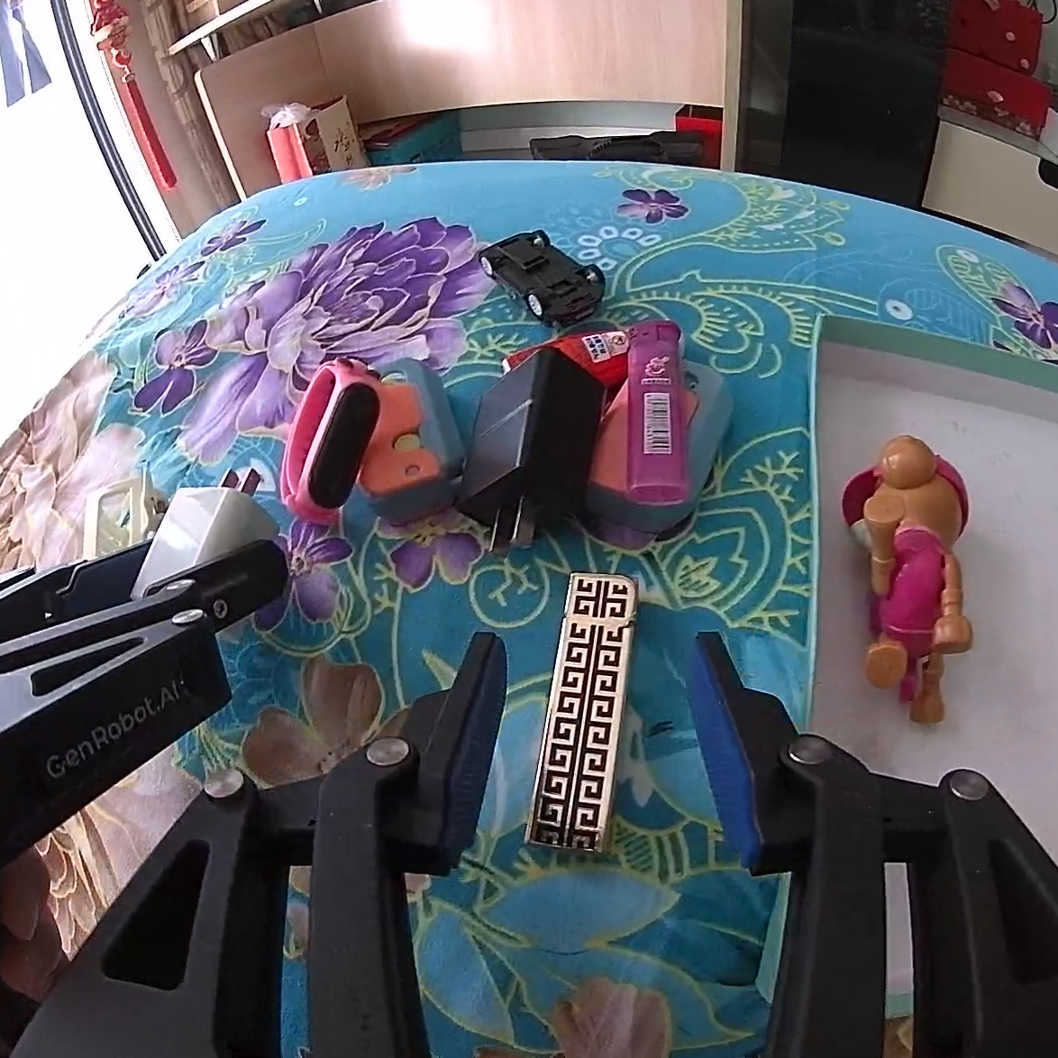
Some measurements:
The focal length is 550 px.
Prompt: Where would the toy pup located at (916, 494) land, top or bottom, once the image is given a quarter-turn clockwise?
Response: Bottom

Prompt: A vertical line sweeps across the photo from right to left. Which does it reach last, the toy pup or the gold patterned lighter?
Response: The gold patterned lighter

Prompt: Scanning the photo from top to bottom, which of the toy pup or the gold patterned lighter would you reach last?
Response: The gold patterned lighter

